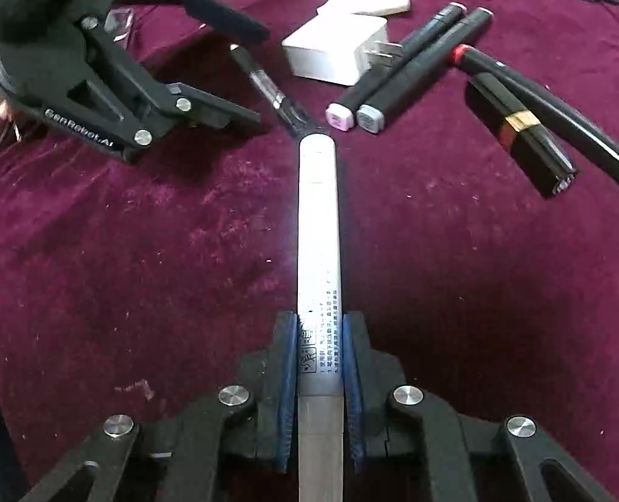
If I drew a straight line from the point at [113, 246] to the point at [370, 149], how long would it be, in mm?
Approximately 137 mm.
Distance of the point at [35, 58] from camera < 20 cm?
Yes.
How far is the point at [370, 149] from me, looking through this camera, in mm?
Approximately 174 mm.
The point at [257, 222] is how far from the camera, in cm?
Approximately 16.5 cm.
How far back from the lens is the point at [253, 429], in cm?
Approximately 7.4 cm.
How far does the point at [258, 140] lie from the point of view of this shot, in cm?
Approximately 18.9 cm.
